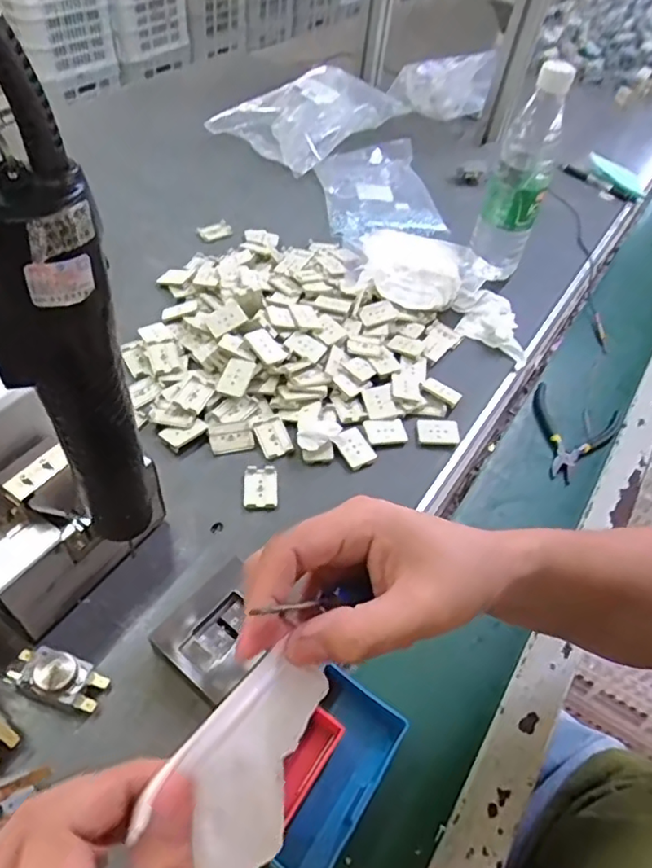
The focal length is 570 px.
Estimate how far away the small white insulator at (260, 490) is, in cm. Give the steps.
Edges: (266, 465), (266, 510)
Real span ≈ 3.8 cm
Span in the image = 510 - 465 = 45 px
Distance = focal length · real span / span in the image = 570 · 3.8 / 45 = 48.1 cm
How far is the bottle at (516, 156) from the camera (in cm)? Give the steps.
Edges: (571, 64), (494, 279)
Real span ≈ 26.2 cm
Span in the image = √((571 - 494)² + (279 - 64)²) = 228 px
Distance = focal length · real span / span in the image = 570 · 26.2 / 228 = 65.5 cm
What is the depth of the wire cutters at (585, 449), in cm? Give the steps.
Edges: (533, 396), (620, 429)
Real span ≈ 9.9 cm
Span in the image = √((620 - 533)² + (429 - 396)²) = 93 px
Distance = focal length · real span / span in the image = 570 · 9.9 / 93 = 60.7 cm
